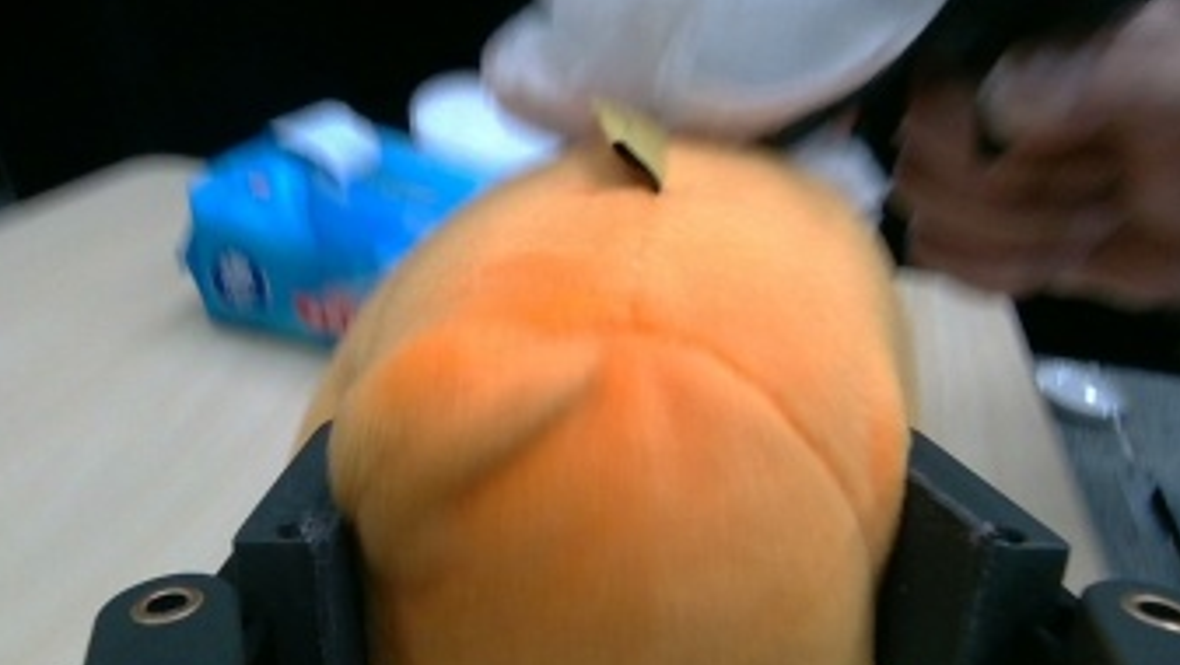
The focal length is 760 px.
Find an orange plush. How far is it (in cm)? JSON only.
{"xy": [611, 397], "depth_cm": 6.7}
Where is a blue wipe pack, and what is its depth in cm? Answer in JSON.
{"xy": [323, 201], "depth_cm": 33.8}
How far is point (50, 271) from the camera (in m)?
0.425
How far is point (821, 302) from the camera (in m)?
0.078
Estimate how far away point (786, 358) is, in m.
0.072
